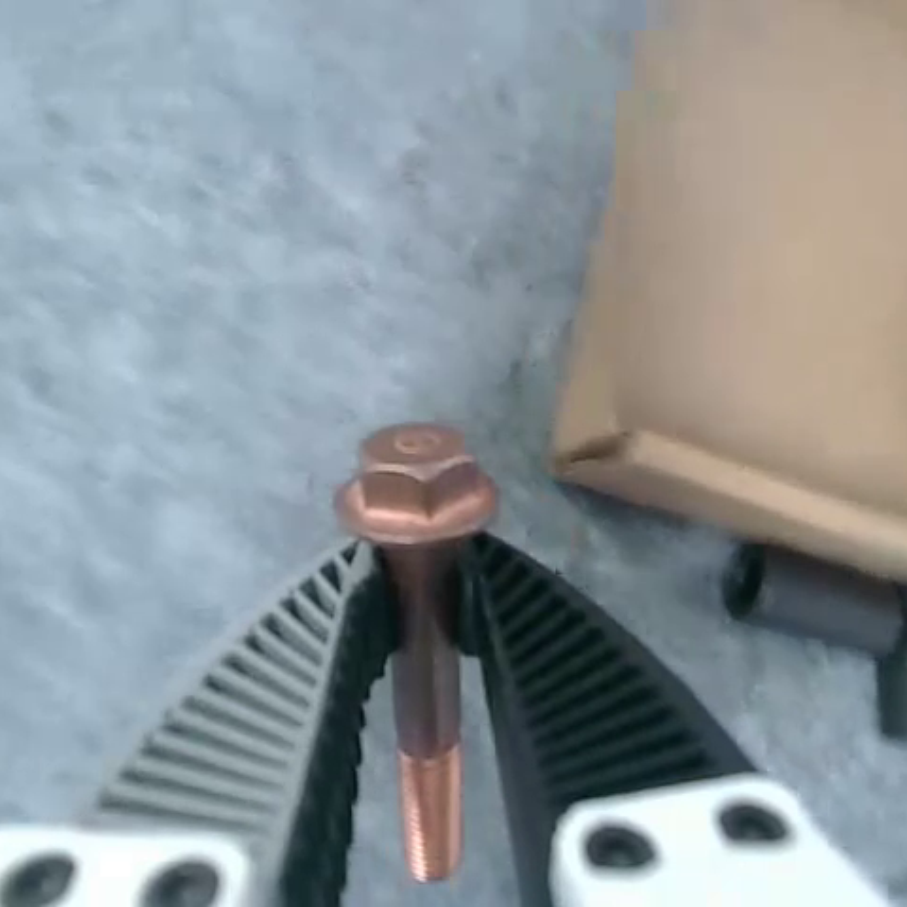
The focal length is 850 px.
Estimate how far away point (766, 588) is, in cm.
17.7
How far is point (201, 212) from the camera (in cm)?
16.7
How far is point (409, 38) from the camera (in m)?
0.180
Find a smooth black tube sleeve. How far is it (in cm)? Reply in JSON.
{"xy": [783, 590], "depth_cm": 17.7}
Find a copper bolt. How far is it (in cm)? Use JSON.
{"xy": [422, 496], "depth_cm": 11.6}
